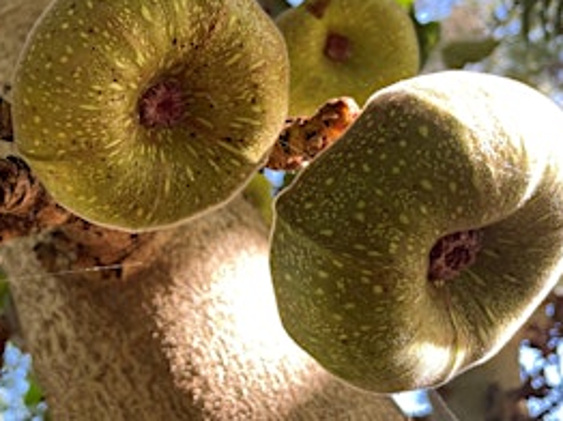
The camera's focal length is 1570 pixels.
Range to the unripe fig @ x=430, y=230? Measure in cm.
Approximately 20.4 centimetres.
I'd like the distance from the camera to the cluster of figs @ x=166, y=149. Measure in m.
Approximately 0.218 metres.
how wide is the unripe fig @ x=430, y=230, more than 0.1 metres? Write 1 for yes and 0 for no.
0
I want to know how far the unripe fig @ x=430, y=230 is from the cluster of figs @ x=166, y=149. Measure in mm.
Just about 38 millimetres.
